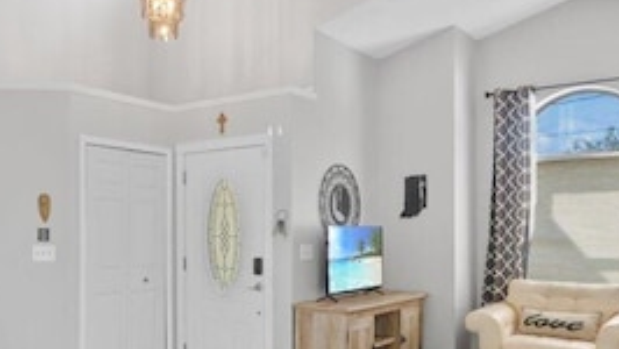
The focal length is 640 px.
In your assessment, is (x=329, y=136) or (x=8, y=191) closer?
(x=8, y=191)

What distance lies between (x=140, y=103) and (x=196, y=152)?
61cm

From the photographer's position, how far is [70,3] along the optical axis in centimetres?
614

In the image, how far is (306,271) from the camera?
16.7ft

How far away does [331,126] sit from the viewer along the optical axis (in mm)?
5590

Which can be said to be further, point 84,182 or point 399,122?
point 399,122

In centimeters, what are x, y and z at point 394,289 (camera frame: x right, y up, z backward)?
(77, -109, -599)

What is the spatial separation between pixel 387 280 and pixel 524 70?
2.26 meters

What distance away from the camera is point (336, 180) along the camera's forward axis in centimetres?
558

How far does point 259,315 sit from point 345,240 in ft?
3.02

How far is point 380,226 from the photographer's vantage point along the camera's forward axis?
5.88 metres

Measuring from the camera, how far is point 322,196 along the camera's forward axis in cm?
535

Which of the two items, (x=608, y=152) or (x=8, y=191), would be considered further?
(x=608, y=152)

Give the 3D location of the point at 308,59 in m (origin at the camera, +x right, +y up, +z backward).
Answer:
(-0.03, 0.95, -5.57)

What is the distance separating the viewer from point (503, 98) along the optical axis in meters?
6.05

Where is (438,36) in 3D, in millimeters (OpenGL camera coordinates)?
(1118, 1201, -5978)

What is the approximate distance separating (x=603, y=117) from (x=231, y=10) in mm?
3412

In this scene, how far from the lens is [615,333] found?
4646 mm

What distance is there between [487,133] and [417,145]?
728 mm

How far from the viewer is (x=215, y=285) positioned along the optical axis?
17.2ft

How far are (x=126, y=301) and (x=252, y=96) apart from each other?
1.94m
